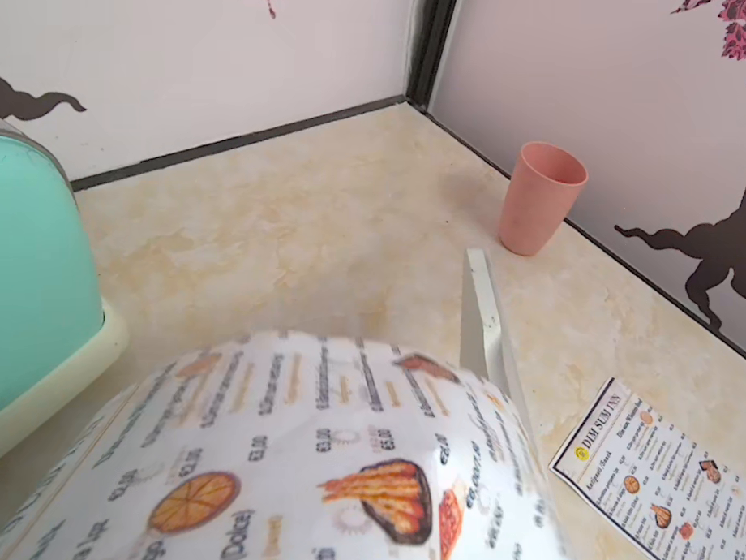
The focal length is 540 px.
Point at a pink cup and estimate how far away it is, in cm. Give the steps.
Location: (525, 220)
Opposite edges: (510, 184), (565, 216)
Span in pixels = sqrt((565 - 510)^2 + (216 - 184)^2) = 64 px
Physical span: about 6.9 cm
Depth = focal length * physical span / span in pixels = 540 * 6.9 / 64 = 58.2 cm
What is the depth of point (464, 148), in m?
0.778
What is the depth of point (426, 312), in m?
0.544
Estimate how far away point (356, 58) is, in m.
0.766
